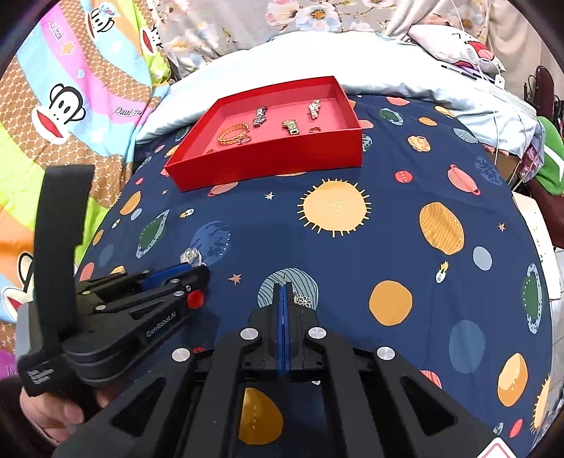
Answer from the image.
Depth-wise, of pixel (243, 66) and pixel (378, 167), the nearer is pixel (378, 167).
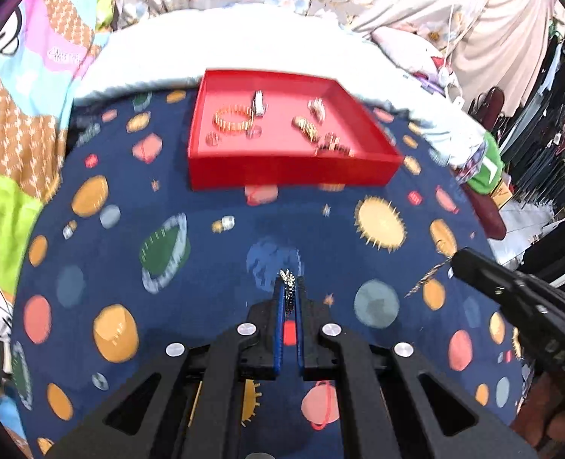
Depth-wise, of pixel (433, 348) and pixel (412, 67), the nearer is pixel (433, 348).
